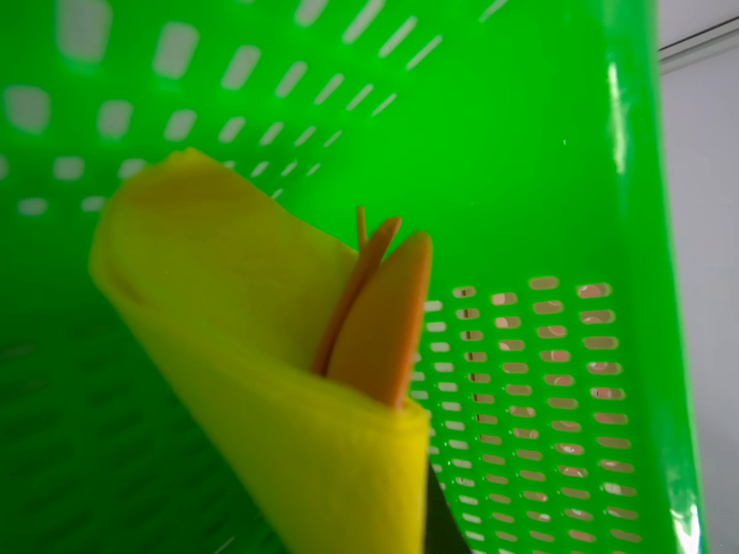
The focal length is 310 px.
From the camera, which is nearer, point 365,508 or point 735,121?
point 365,508

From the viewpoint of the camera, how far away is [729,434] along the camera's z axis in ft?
1.744

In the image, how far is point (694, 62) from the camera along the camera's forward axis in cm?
45.6

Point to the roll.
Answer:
[263, 336]

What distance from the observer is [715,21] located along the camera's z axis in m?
0.410

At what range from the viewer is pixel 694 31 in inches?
16.84

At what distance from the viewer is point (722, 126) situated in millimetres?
457

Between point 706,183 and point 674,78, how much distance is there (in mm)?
171

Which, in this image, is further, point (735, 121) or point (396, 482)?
point (735, 121)

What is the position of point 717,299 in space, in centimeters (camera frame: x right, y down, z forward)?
(59.6, 3.6, 50.3)

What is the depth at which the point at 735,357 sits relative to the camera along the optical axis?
1.654ft

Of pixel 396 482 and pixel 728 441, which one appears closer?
pixel 396 482

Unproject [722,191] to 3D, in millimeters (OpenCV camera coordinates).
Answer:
(572, -129, 473)

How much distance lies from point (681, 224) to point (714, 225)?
40 millimetres

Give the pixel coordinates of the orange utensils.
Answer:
(383, 326)

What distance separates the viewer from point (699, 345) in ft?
1.740

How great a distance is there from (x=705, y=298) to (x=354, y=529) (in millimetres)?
744

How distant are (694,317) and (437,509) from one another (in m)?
0.733

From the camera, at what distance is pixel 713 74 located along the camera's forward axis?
0.451m
